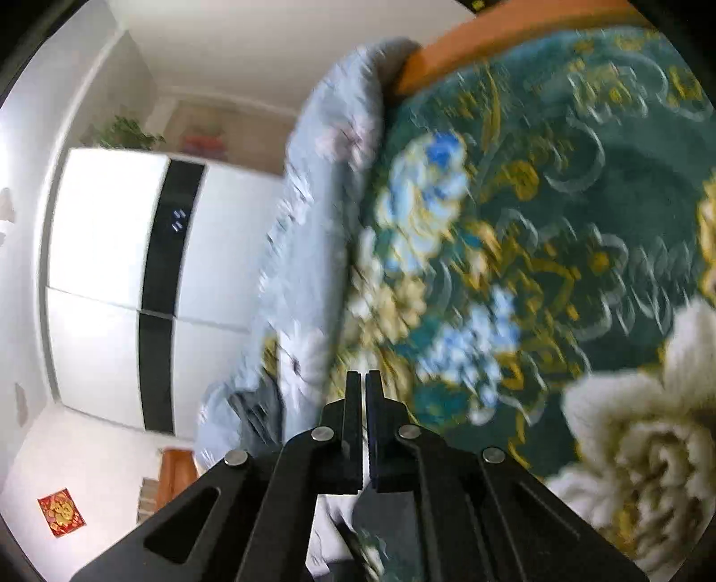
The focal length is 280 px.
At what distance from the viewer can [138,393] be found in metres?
1.526

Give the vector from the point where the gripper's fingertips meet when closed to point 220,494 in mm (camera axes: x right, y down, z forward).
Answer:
(-35, 9, -79)

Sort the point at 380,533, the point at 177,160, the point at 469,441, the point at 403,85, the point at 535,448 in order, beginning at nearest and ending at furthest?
the point at 535,448 → the point at 469,441 → the point at 380,533 → the point at 403,85 → the point at 177,160

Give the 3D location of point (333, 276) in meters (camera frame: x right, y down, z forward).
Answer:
(-0.040, -0.053, 0.449)

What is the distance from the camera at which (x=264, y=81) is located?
1749 mm

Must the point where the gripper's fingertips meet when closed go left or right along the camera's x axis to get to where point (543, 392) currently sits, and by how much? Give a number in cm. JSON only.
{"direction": "right", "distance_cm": 12.9}

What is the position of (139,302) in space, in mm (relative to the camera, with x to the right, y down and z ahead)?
(-1434, -41, 1393)

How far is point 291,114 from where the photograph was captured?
7.929ft

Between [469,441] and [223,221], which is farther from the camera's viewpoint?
[223,221]

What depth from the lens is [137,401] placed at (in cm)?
153.1

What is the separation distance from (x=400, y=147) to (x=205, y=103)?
10.019ft

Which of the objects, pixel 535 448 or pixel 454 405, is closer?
pixel 535 448

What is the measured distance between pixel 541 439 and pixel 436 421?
115 millimetres

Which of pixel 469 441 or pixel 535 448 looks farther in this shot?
pixel 469 441

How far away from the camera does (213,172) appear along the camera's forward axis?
1.368m

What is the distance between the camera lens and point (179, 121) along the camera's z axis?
76.56 inches

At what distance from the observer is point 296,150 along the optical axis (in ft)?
1.956

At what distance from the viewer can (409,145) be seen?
0.353 meters

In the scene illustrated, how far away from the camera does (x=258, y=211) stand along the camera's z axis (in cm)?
155.9

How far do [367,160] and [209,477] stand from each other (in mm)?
475

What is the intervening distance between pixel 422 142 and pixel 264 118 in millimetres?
2936

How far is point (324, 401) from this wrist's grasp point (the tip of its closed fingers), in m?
0.388

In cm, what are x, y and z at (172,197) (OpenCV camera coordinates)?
(-113.5, -68.3, 130.8)

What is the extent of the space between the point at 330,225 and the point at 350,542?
0.520 meters

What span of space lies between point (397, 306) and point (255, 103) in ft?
10.128

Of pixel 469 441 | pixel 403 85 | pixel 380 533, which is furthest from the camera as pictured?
pixel 403 85

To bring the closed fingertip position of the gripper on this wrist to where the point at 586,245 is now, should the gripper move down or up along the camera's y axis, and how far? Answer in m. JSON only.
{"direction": "up", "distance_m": 0.079}
